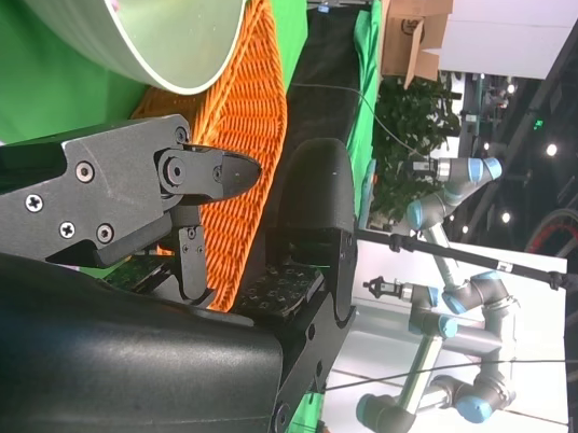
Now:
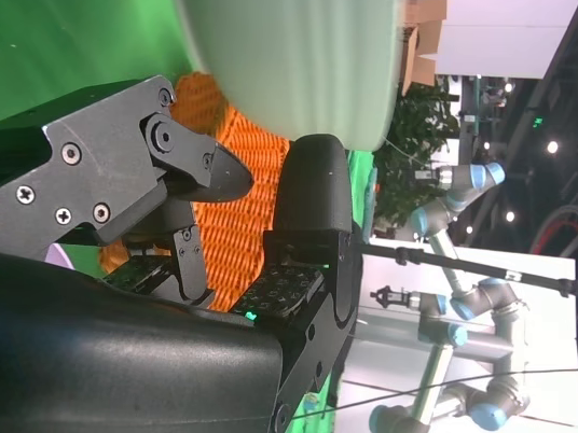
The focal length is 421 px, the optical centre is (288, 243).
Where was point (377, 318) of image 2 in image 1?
[369, 308]
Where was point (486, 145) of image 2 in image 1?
[486, 146]
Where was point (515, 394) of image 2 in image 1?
[502, 388]
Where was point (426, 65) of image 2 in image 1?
[430, 59]
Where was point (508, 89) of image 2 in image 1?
[510, 91]
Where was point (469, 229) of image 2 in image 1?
[465, 229]
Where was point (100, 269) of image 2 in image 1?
hidden
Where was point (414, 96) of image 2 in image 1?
[416, 92]
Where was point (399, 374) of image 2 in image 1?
[388, 364]
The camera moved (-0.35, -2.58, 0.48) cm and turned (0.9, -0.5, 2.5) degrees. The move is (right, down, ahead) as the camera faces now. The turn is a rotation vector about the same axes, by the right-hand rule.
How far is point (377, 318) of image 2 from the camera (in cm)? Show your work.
In image 1: (369, 308)
Lens distortion: small
Corrected for the turn = (369, 308) rotated by (-0.9, 0.5, -2.5) degrees = (376, 311)
Shift in y = 311 - 318 = -7 px, too small to triangulate
Estimated depth ≈ 168.3 cm
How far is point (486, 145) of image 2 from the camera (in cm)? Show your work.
In image 1: (486, 146)
Lens distortion: small
Corrected for the turn = (486, 146) rotated by (-0.9, 0.5, -2.5) degrees = (485, 144)
Shift in x = 485 - 486 = -1 px, too small to triangulate
Estimated depth ≈ 503.8 cm
